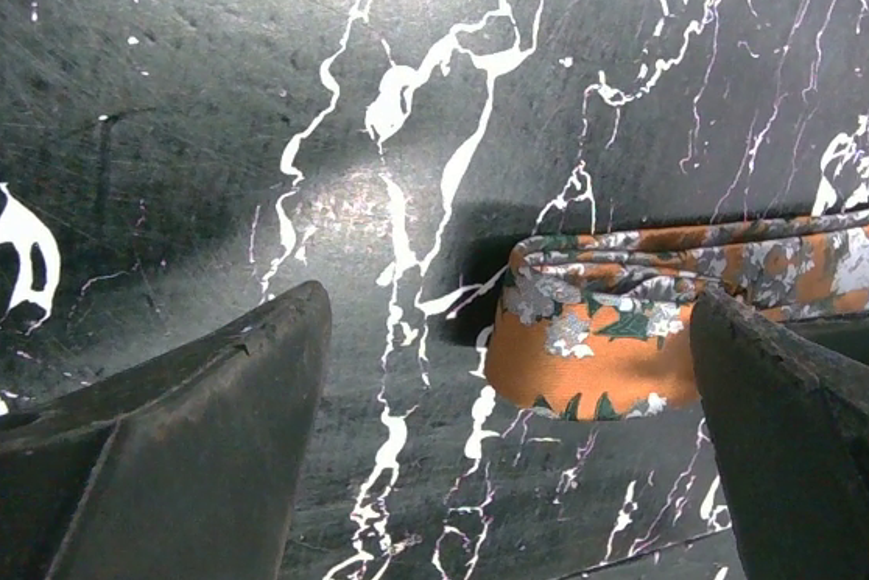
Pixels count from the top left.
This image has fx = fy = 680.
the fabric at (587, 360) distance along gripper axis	0.8 cm
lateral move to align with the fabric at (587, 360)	right: 2.2 cm
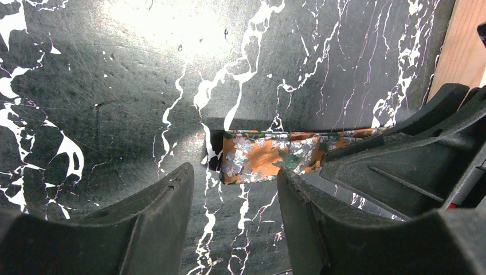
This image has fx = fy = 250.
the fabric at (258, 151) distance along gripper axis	2.4 cm
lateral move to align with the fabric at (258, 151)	right: 1.7 cm
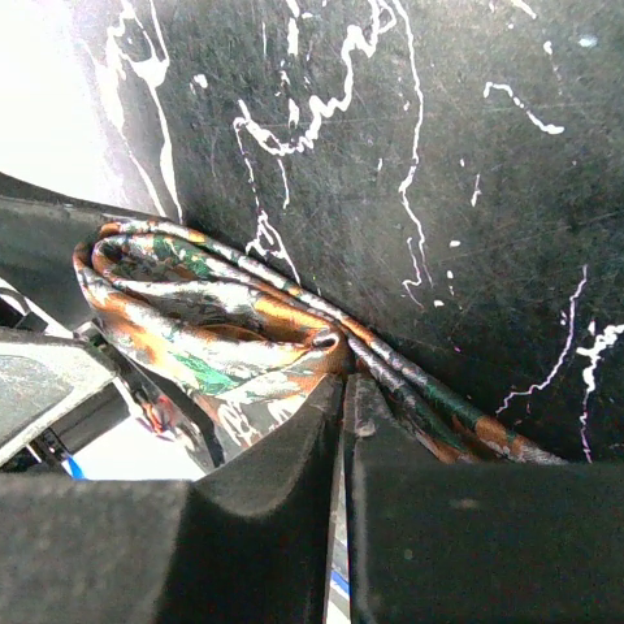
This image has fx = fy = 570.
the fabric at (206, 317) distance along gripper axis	1.7 cm
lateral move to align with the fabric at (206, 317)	left: 3.8 cm
